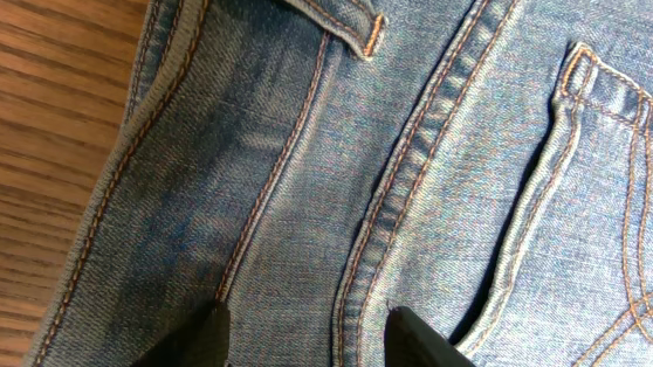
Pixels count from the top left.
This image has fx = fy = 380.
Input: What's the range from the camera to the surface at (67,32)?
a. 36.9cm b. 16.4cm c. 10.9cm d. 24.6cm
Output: c. 10.9cm
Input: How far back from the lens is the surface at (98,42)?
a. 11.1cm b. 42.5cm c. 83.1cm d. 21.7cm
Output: a. 11.1cm
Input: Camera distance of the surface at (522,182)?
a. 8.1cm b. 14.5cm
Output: b. 14.5cm
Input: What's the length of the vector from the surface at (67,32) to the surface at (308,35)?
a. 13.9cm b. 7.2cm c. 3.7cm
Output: b. 7.2cm
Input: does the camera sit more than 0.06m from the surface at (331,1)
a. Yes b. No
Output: a. Yes
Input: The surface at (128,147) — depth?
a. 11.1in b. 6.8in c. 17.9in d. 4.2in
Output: d. 4.2in
